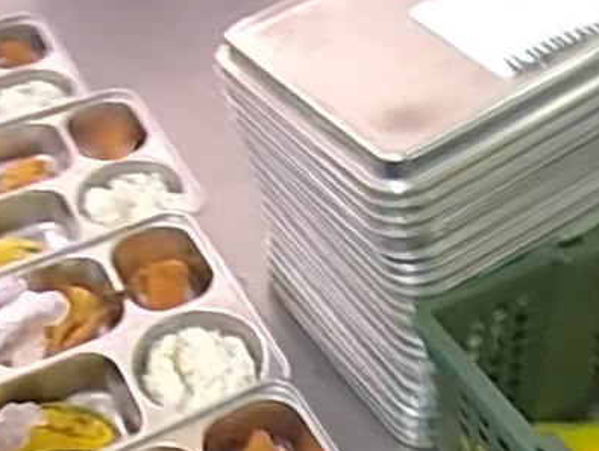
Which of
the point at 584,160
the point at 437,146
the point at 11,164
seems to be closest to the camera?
the point at 437,146

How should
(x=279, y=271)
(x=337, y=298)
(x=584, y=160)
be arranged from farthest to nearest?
1. (x=279, y=271)
2. (x=337, y=298)
3. (x=584, y=160)

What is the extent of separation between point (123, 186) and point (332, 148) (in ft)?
1.216

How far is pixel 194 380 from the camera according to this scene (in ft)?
2.277

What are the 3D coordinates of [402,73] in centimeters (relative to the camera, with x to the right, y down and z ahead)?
(6.2, -9.1, 55.9)

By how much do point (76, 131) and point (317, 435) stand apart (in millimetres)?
461

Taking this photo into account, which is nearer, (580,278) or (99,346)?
(580,278)

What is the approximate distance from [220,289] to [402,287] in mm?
205

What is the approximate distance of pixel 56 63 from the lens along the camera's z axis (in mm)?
1008

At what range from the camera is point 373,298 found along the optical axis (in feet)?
2.000

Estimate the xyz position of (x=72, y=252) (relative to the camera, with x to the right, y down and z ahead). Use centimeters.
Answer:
(-19.1, 2.3, 77.8)

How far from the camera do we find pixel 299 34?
24.03 inches

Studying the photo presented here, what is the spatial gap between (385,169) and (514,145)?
0.079m

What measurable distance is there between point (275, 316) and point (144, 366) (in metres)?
0.143

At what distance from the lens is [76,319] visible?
74.2cm

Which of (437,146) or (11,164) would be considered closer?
(437,146)

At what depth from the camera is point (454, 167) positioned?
51.8 cm

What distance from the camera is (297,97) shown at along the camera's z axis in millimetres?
570

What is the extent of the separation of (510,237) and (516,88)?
0.091 metres

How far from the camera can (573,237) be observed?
0.593 m

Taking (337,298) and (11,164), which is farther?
(11,164)

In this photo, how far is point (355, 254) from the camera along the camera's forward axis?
0.593m

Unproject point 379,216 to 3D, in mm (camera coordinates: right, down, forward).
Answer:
(45, -5, 529)
